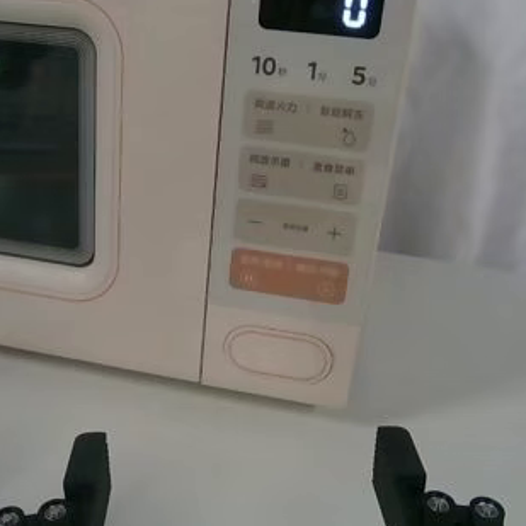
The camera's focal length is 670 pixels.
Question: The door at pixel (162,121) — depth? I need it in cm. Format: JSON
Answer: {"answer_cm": 32.3}

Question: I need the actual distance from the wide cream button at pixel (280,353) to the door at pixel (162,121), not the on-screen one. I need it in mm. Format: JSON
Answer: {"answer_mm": 136}

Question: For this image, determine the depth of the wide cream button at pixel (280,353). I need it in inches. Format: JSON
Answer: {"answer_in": 14.0}

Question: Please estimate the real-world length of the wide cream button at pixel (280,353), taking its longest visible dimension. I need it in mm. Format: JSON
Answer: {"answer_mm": 58}

